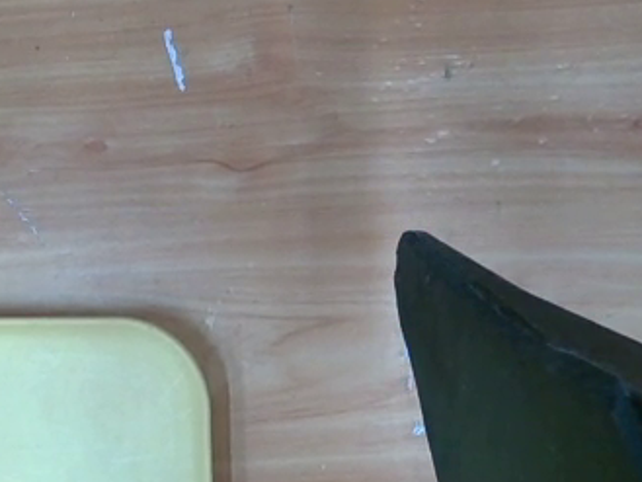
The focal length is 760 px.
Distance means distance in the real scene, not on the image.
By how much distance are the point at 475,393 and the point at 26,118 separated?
0.243 meters

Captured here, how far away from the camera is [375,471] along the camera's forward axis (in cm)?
30.2

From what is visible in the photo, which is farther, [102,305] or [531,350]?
[102,305]

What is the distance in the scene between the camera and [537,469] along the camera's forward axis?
9.6 centimetres

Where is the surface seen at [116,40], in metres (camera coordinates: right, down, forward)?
(-0.084, -0.082, 0.297)

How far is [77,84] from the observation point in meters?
0.298

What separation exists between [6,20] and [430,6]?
17.4cm

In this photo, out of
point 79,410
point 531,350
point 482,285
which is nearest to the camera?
point 531,350

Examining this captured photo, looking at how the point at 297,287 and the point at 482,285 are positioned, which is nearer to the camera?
the point at 482,285

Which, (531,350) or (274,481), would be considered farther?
(274,481)

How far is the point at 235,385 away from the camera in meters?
0.301

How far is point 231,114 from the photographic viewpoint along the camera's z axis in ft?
0.978

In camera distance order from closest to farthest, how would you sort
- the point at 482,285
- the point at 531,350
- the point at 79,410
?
the point at 531,350
the point at 482,285
the point at 79,410

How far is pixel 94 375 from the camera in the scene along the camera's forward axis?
298 millimetres

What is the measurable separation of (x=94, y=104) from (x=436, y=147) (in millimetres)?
137

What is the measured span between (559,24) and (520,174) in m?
0.060

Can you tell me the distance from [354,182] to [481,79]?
63 mm

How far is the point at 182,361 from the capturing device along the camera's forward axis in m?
0.293

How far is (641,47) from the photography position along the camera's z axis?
29.7 cm

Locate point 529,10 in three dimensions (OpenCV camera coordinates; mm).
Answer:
(80, -89, 297)

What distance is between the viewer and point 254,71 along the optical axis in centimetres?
29.8

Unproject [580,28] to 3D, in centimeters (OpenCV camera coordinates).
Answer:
(9.8, -8.1, 29.7)

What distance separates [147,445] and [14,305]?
0.077 m
